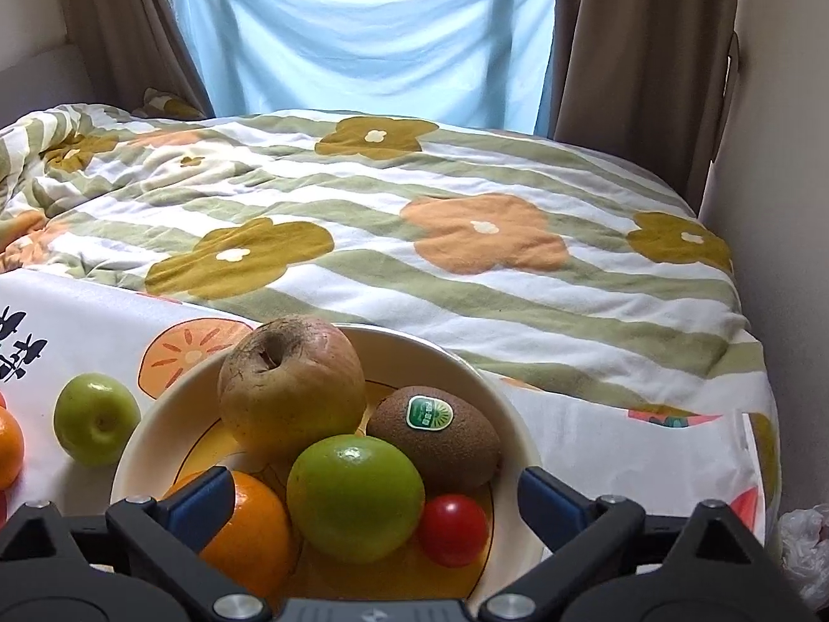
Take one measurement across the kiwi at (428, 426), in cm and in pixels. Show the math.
Actual span ≈ 6.2 cm
Edge pixels: (393, 392), (486, 483)
Span in pixels = √((486 − 393)² + (483 − 392)²) = 130 px
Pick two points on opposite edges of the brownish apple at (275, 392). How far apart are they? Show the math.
Actual span ≈ 7.0 cm
Edge pixels: (220, 417), (358, 356)
Span in pixels = √((358 − 220)² + (417 − 356)²) = 151 px
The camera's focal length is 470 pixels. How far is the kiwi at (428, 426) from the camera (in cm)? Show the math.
Depth = focal length × actual span ÷ span in pixels = 470 × 6.2 ÷ 130 = 22.4 cm
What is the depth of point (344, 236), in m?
0.727
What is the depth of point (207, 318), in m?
0.333
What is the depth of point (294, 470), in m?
0.183
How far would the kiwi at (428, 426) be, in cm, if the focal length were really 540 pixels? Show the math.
Depth = focal length × actual span ÷ span in pixels = 540 × 6.2 ÷ 130 = 25.8 cm
